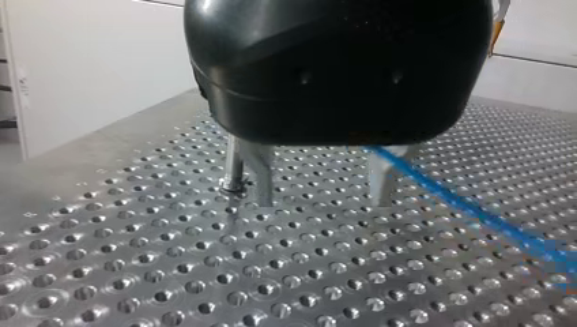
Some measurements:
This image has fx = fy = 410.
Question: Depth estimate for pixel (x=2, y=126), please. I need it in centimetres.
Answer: 172.4 cm

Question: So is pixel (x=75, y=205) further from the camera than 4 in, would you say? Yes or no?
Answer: Yes

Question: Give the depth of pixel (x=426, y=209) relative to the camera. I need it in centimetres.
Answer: 28.9 cm

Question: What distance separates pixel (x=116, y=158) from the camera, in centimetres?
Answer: 29.3 cm

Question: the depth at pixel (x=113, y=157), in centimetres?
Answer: 29.5 cm

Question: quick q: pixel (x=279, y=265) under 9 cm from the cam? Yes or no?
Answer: No

